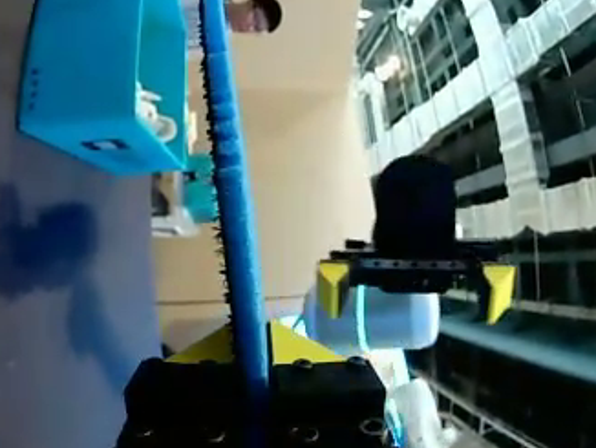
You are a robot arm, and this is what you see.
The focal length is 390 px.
Of pixel (269, 196) and pixel (377, 99), which one is farther from the camera? Reply in plain English. -> Probably pixel (377, 99).
What is the distance between pixel (377, 99) and pixel (461, 247), measured point to point? Give it in m. Reply in plain English. -> approx 7.63 meters
What distance separates pixel (154, 200) from the camera? Give it in m. Reply in plain English. -> Looks like 1.95 meters.
Which has the larger depth value, pixel (584, 158) or pixel (191, 139)? Reply in plain English. -> Pixel (584, 158), I'd say.
